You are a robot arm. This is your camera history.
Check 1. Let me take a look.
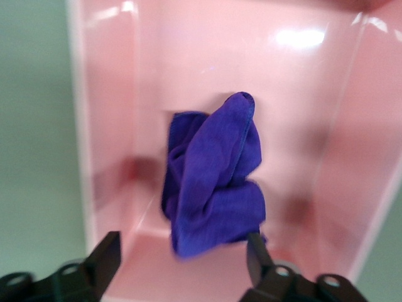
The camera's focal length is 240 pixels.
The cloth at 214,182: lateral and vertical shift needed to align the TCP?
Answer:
right: 2.4 centimetres, up: 1.9 centimetres
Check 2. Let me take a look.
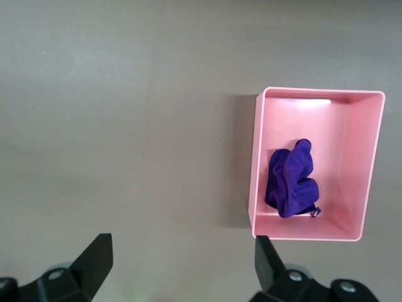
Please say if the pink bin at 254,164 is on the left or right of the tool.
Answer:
right
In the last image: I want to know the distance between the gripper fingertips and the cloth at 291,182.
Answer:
about 42.6 centimetres
